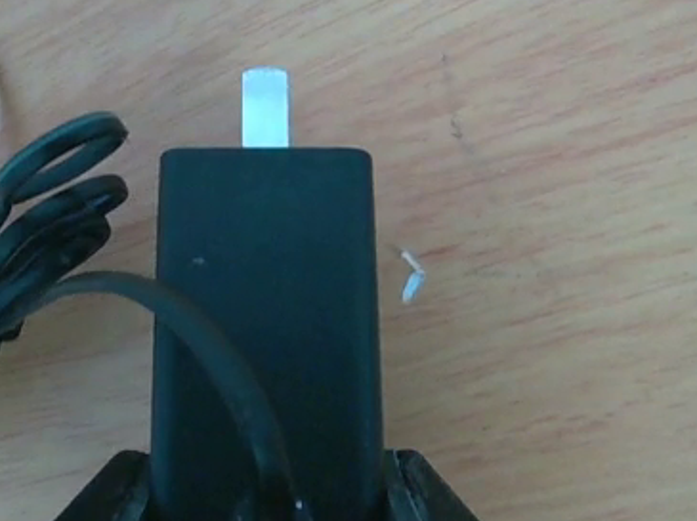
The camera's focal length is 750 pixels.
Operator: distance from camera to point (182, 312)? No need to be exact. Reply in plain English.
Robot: Roughly 0.08 m from the viewpoint.
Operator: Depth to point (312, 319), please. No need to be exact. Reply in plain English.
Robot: Maybe 0.09 m.
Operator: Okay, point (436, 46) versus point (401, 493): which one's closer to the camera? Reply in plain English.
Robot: That would be point (401, 493).
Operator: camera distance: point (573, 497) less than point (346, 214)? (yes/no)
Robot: no
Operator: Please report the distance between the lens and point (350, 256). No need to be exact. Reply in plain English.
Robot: 0.09 m, roughly.
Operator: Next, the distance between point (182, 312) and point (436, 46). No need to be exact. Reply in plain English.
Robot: Approximately 0.06 m.
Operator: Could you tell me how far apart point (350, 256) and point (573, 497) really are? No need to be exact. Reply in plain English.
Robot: It comes to 0.05 m.
